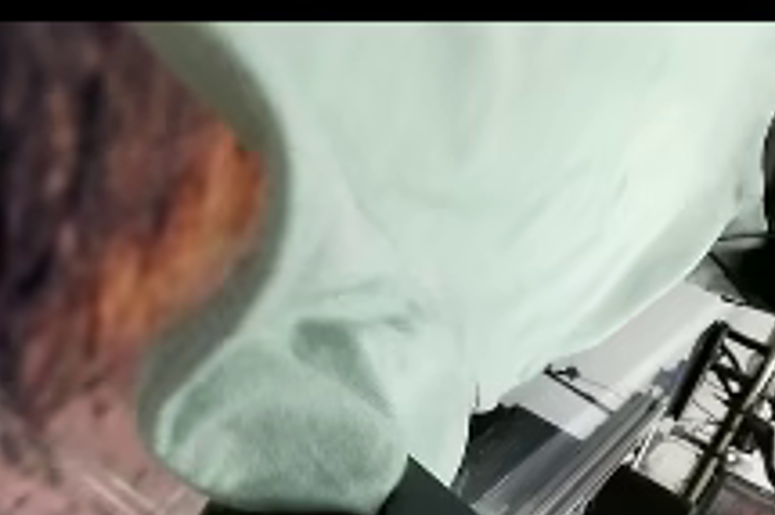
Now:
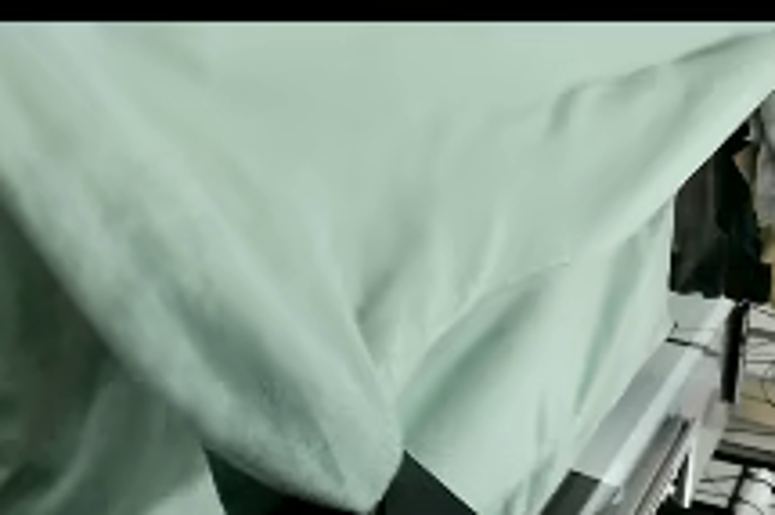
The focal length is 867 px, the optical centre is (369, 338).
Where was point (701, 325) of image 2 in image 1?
[705, 307]
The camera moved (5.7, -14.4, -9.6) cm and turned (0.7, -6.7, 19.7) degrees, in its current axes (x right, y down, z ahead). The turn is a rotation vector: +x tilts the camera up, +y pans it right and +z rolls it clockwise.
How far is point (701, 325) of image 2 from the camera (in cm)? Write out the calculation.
Match in image 1: (705, 307)
Lens distortion: small
Without the rotation = (705, 307) rotated by (-0.7, 6.7, -19.7) degrees = (795, 181)
Parallax in y = 181 - 325 = -144 px
Pixels from centre = 181 - 338 = -157 px
Depth = (focal length * move down - pixels from centre * move ahead) / parallax = (867 * (-14.4) - (-157) * (-9.6)) / (-144) = (-12484.8 - 1507.2) / (-144) = -13992 / (-144) = 97.2 cm
